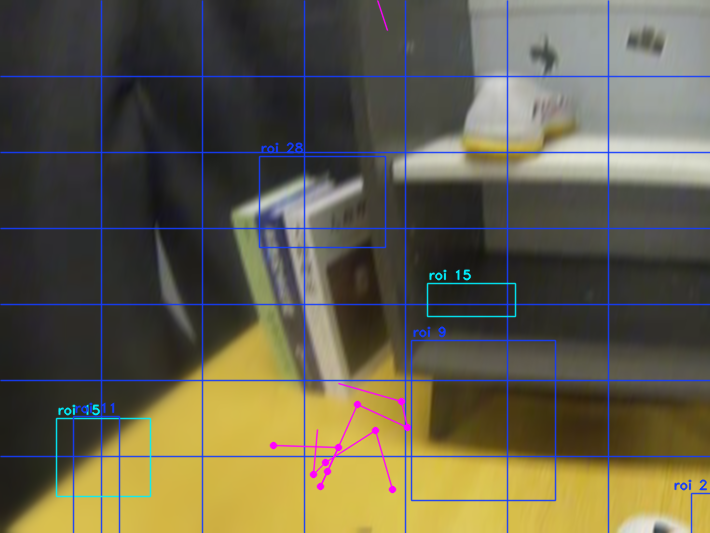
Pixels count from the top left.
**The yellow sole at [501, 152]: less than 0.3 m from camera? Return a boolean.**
false

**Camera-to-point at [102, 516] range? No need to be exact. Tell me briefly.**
0.61 m from the camera.

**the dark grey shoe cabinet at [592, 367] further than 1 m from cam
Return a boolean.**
false

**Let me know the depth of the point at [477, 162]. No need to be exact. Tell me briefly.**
Roughly 0.43 m from the viewpoint.

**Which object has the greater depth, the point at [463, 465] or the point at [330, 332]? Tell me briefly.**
Looks like the point at [330, 332].

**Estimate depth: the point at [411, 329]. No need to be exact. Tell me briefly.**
It's roughly 0.55 m from the lens.

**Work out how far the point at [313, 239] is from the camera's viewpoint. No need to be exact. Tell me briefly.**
0.63 m from the camera.

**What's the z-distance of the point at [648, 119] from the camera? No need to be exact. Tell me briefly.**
It's roughly 0.56 m from the lens.

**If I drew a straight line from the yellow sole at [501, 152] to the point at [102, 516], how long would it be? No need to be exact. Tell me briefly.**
I'd say 0.66 m.

